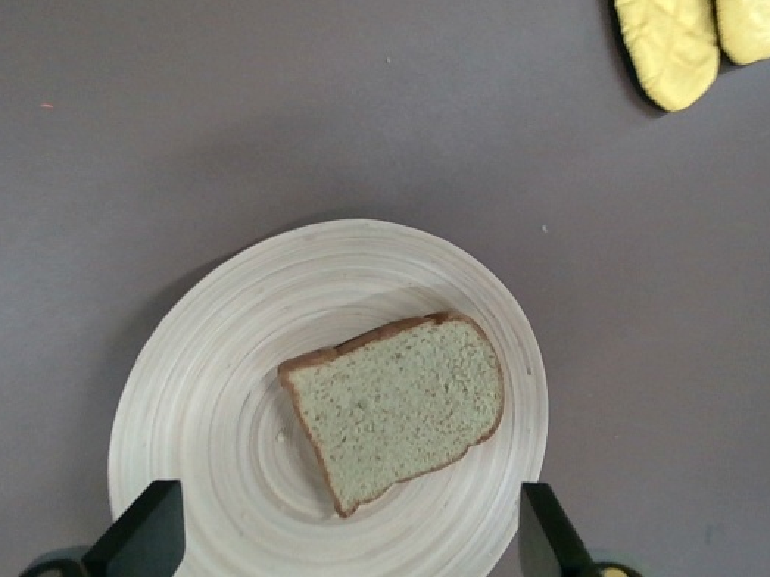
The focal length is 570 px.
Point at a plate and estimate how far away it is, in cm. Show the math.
Position in the image: (276, 573)
Edge pixels: (112, 433), (545, 433)
Apparent size = 545 − 112 = 433 px
Real size ≈ 30.0 cm
Depth = focal length × real size ÷ apparent size = 570 × 30.0 ÷ 433 = 39.5 cm
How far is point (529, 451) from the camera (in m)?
0.437
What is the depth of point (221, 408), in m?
0.365
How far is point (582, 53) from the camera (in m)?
0.462
